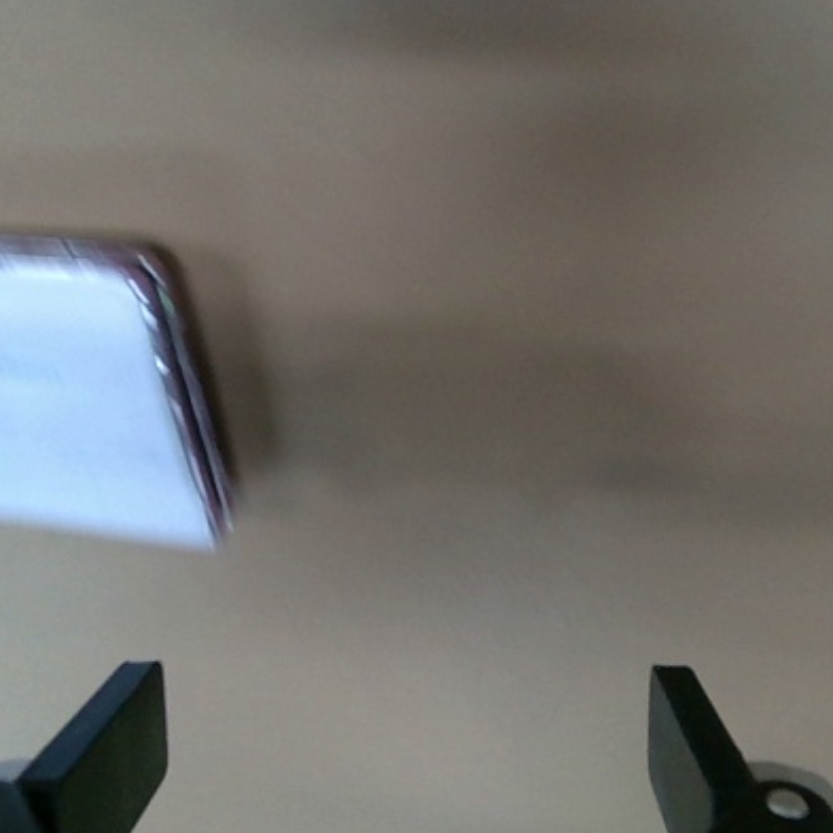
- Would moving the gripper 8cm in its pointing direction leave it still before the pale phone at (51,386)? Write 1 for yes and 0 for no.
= 0
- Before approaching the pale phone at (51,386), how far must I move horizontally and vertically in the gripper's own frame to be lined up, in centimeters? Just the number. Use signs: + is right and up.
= [-9.2, 5.5]
